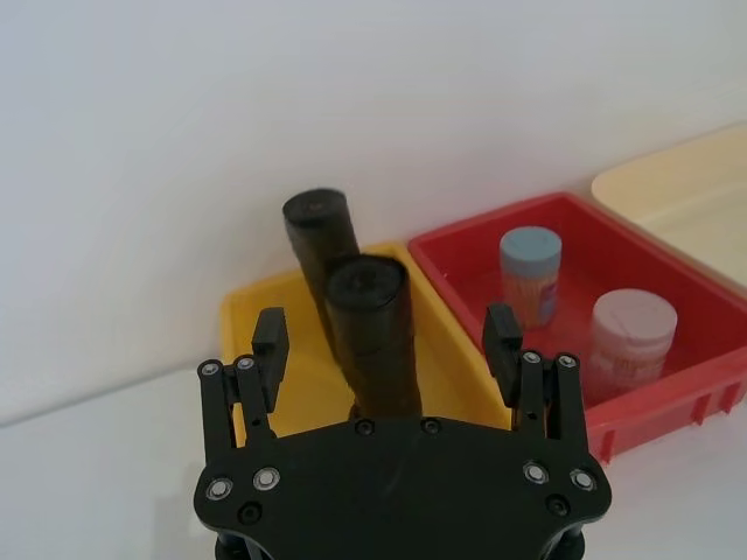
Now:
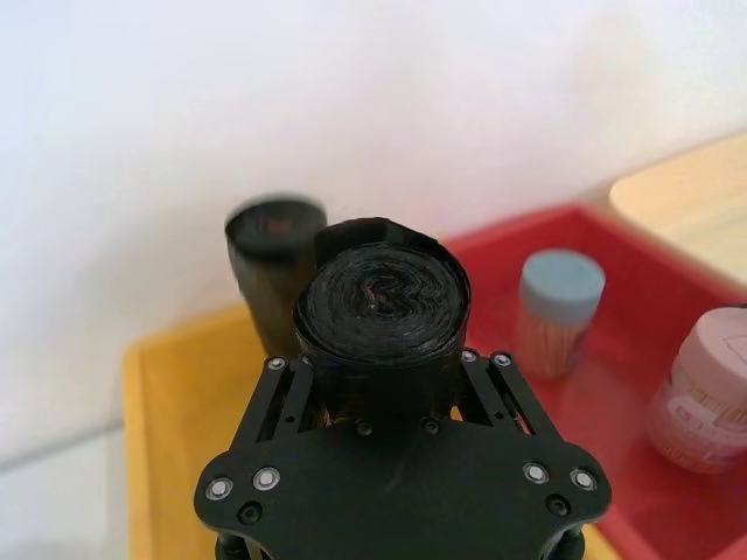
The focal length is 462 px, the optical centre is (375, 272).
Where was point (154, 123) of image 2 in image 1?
[241, 144]
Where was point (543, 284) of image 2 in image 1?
[515, 250]
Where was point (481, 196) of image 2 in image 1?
[482, 187]
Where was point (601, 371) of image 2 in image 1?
[574, 322]
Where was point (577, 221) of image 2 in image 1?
[563, 204]
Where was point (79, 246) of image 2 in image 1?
[196, 226]
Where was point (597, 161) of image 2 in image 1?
[586, 155]
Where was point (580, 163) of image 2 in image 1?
[570, 158]
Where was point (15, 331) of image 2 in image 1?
[157, 282]
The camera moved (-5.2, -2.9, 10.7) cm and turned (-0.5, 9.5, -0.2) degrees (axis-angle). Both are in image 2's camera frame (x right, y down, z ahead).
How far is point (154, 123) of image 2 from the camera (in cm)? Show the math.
Match in image 1: (241, 144)
Lens distortion: small
Without the rotation = (241, 144) rotated by (0.5, -9.5, 0.2) degrees = (153, 130)
Parallax in y = 130 - 123 = 7 px, too small to triangulate
Depth ≈ 23.6 cm
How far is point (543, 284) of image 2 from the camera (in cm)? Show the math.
Match in image 1: (515, 250)
Lens distortion: small
Without the rotation = (515, 250) rotated by (0.5, -9.5, 0.2) degrees = (435, 247)
Parallax in x = 435 - 543 = -108 px
Pixels from centre = 435 - 375 = 60 px
Depth = (focal length · move right - pixels from centre · move ahead) / parallax = (462 · (-5.2) - 60 · 10.7) / (-108) = (-2402.4 - 642) / (-108) = -3044.4 / (-108) = 28.2 cm
